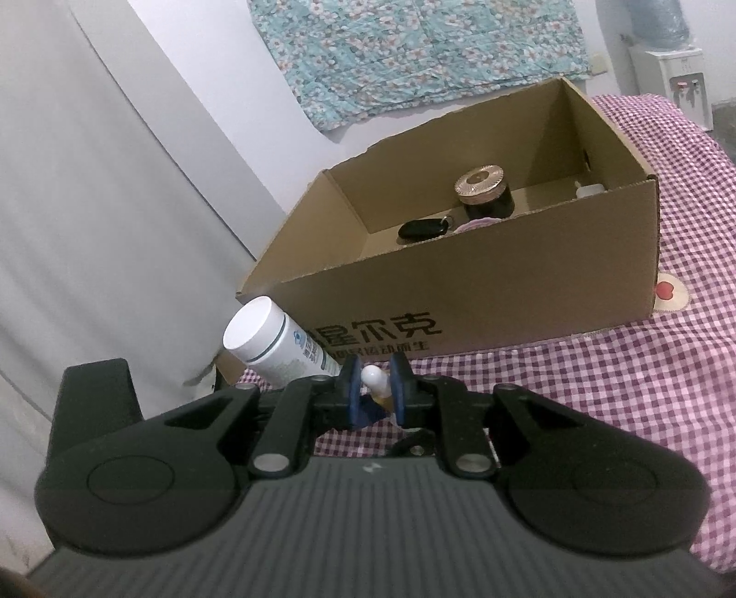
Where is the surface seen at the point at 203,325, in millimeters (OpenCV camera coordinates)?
(-645, 152, 1180)

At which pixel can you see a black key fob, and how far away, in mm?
(421, 228), 389 mm

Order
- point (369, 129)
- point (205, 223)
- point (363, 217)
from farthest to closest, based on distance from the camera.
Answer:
1. point (369, 129)
2. point (205, 223)
3. point (363, 217)

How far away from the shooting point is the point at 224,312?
4.149 feet

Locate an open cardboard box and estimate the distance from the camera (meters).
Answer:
(506, 295), 0.193 meters

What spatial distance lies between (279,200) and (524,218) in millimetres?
1101

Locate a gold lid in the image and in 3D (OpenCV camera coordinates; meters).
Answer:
(483, 191), at (0.108, -0.092, 0.317)

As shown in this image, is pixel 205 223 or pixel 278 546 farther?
pixel 205 223

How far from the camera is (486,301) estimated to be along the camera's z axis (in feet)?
0.661

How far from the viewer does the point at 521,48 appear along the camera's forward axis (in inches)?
40.74

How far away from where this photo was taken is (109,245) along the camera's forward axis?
898 millimetres

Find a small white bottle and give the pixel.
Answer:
(589,189)

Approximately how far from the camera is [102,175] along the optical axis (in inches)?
34.32

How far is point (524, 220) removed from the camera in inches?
6.07

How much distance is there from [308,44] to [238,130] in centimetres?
58.7

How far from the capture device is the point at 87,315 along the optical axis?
2.653ft

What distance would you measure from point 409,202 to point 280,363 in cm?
27.1

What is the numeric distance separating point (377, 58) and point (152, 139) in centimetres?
96.4

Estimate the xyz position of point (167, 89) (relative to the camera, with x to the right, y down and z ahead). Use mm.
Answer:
(-704, -666, 872)

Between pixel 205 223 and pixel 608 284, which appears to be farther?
pixel 205 223

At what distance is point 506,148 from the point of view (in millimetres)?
334
